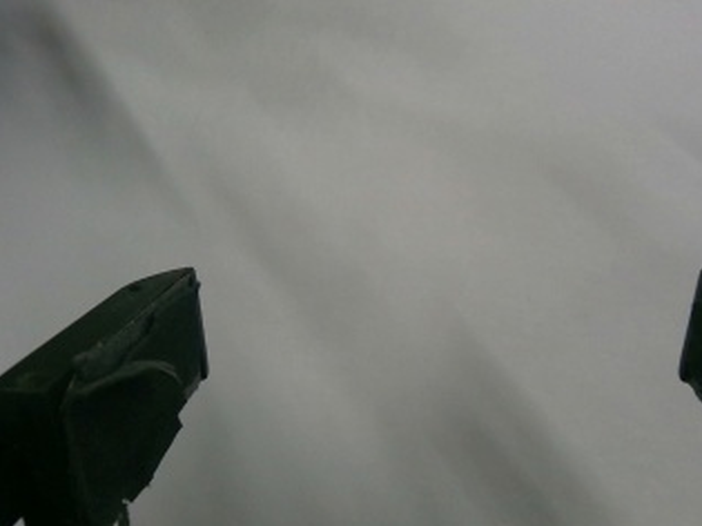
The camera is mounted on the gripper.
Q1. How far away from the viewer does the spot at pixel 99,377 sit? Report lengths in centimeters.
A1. 6.5 centimeters.

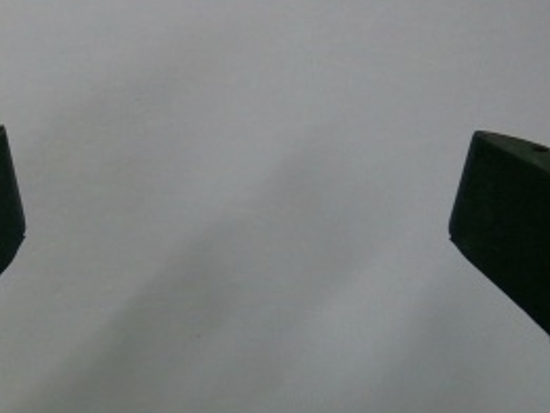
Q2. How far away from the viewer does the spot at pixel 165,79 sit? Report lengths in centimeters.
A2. 17.9 centimeters.

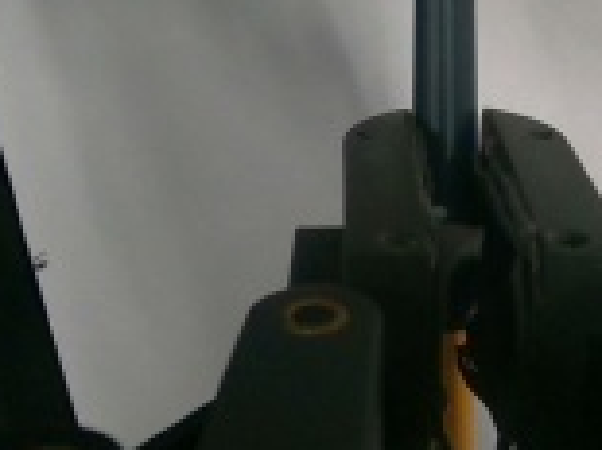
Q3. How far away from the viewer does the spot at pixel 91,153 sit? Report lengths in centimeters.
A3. 18.6 centimeters.

